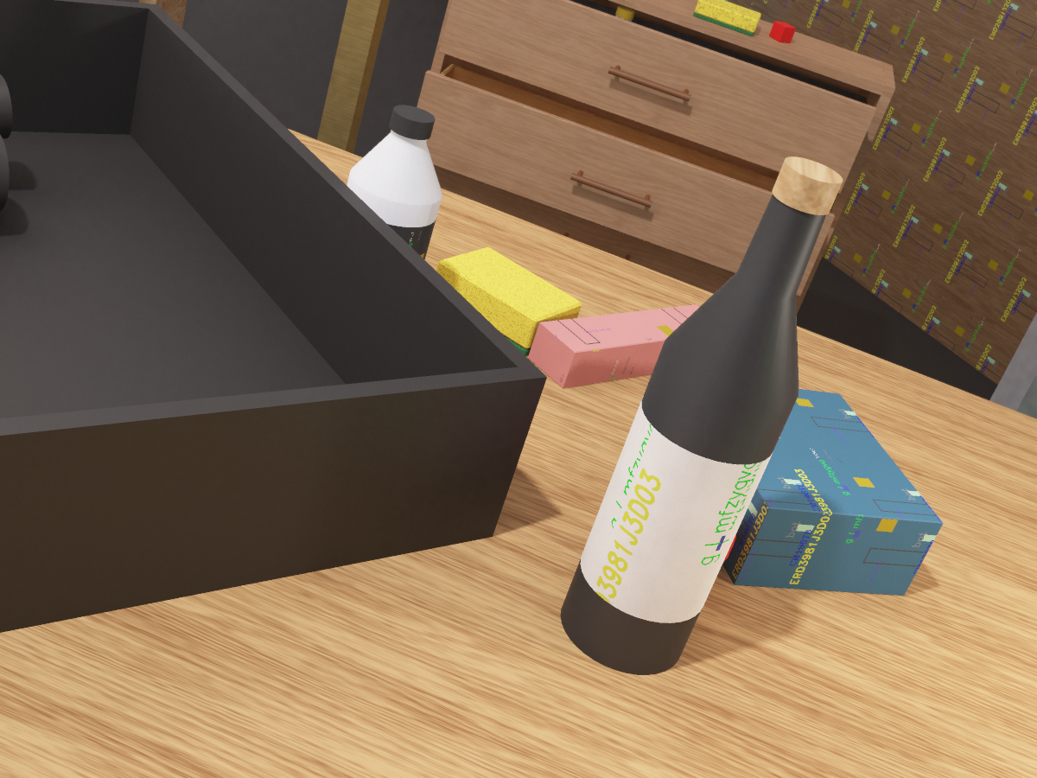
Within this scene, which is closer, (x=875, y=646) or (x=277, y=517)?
(x=277, y=517)

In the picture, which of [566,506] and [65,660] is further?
[566,506]

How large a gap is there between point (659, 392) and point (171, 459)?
0.251m

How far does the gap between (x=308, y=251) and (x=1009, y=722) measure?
567mm

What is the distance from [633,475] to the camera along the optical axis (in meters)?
0.725

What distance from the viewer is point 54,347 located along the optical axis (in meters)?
0.883

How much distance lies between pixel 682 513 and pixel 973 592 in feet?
1.128

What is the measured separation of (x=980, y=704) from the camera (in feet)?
2.759

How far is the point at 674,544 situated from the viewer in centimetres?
72.4

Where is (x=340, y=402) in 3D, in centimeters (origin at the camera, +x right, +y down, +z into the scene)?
(-9.4, 0.7, 70.4)

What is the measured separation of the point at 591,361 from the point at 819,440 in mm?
192

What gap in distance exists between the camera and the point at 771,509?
0.845 meters

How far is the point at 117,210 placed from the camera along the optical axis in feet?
3.526

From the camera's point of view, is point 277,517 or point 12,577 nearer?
point 12,577

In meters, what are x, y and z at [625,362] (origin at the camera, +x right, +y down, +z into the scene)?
(0.085, -0.021, 1.068)

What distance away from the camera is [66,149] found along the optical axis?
1.145 meters

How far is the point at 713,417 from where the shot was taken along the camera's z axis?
27.02 inches
